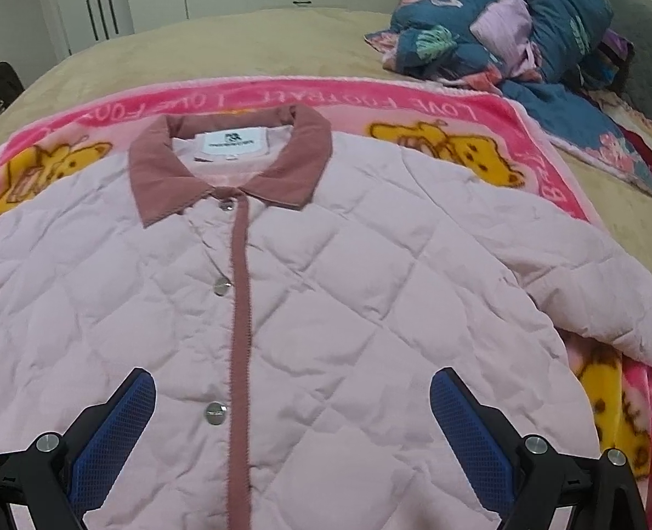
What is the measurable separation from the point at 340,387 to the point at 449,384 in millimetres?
118

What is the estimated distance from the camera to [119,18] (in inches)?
75.54

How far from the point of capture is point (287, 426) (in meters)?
0.19

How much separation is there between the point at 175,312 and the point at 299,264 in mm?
105

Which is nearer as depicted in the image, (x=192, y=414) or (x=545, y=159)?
(x=192, y=414)

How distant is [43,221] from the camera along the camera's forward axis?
0.891ft

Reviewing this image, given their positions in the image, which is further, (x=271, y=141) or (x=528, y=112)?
(x=528, y=112)

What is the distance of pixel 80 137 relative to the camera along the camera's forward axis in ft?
1.39

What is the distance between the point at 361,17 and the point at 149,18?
1599mm

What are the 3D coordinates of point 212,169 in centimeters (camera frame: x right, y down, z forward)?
(-12.0, -10.5, 34.0)

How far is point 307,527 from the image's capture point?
5.79 inches

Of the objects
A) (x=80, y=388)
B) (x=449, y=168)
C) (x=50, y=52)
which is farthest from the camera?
(x=50, y=52)

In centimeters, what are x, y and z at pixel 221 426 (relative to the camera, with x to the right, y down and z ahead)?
(-6.3, 10.0, 18.5)

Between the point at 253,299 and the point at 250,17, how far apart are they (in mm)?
1335

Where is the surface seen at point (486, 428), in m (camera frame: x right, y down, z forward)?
(0.044, 0.042, 0.075)

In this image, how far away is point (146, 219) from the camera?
289mm

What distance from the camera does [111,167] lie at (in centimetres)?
32.6

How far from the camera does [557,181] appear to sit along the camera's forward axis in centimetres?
43.1

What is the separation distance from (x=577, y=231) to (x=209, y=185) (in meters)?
0.40

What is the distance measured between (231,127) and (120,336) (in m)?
0.30

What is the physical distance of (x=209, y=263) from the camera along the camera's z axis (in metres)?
0.27

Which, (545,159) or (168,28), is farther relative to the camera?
(168,28)

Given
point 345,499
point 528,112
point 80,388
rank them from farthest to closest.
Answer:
point 528,112 > point 80,388 > point 345,499
